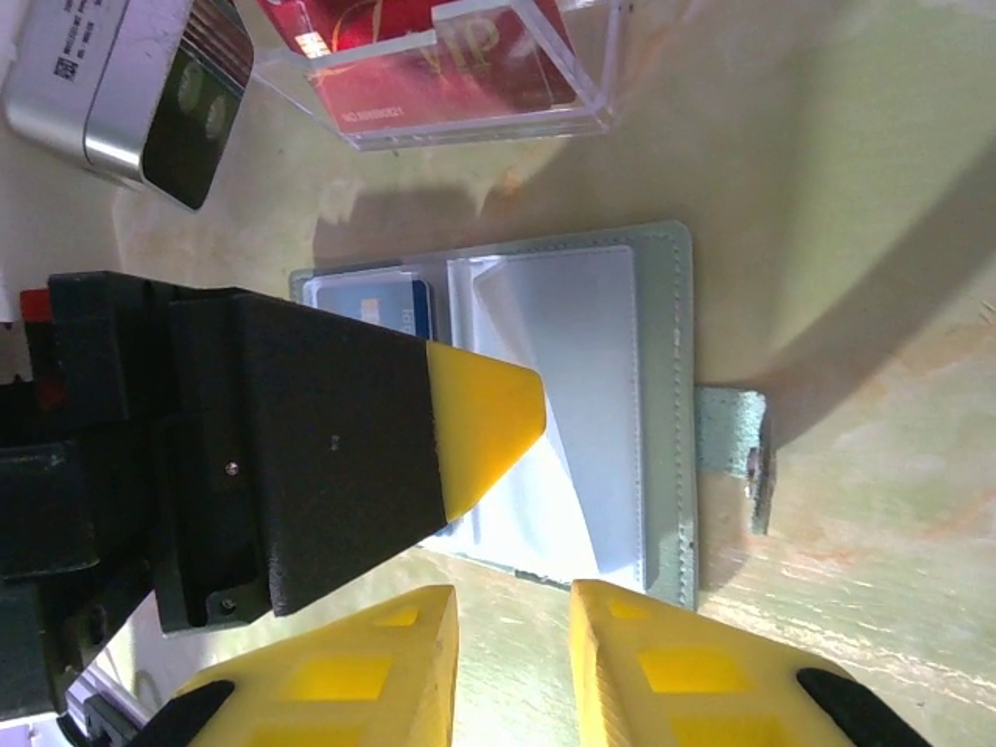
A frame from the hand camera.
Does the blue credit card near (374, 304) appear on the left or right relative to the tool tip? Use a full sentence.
Compared with the jaws, the blue credit card near (374, 304) is off to the left.
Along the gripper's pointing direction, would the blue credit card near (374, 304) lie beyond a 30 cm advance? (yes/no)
no
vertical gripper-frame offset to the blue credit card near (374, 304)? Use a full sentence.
To line the gripper up with the blue credit card near (374, 304) in its own frame, it must move 0.7 cm up.
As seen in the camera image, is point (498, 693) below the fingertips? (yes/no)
Yes.
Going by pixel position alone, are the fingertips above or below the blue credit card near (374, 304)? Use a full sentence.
In the frame, the fingertips are below the blue credit card near (374, 304).
